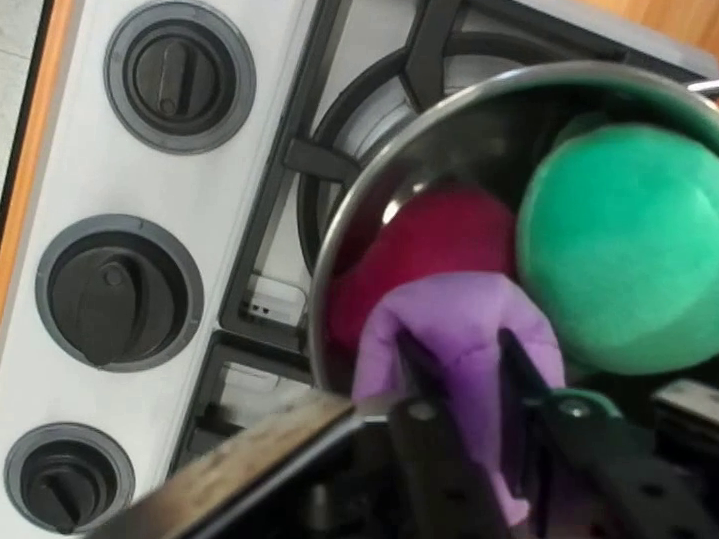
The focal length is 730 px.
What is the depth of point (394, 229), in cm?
19.9
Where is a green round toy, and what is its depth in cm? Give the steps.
Position in the image: (645, 240)
Edges: (576, 136), (709, 358)
Size in the image = sqrt((709 - 576)^2 + (358 - 136)^2) = 259 px
True size: about 5.9 cm
Depth = focal length * true size / size in the image = 730 * 5.9 / 259 = 16.6 cm
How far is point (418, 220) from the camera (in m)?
0.198
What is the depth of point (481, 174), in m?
0.205
